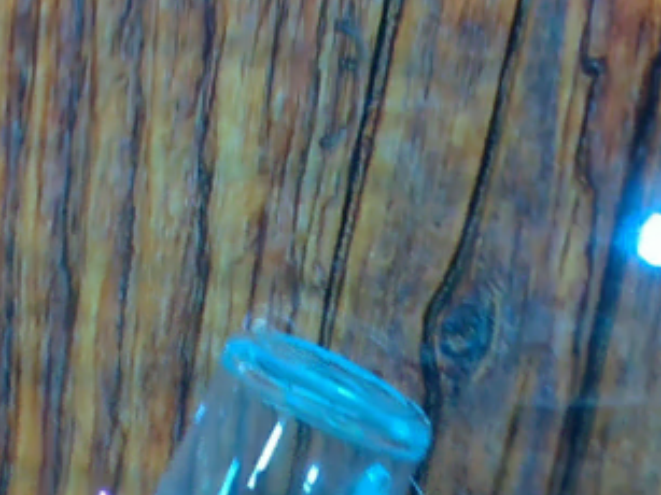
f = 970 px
| the point at (x=207, y=338) distance from the point at (x=595, y=35) (centimeters) | 17.2 |
| measured depth of the point at (x=194, y=140) (centimeters) | 34.4 |
| depth to the point at (x=595, y=227) (centimeters) | 34.4 |
| the point at (x=582, y=67) camera range (centimeters) | 33.8 |
| camera-to-point at (x=595, y=35) distance (centimeters) | 33.6 |
| the point at (x=629, y=26) distance to camera (centimeters) | 33.6 |
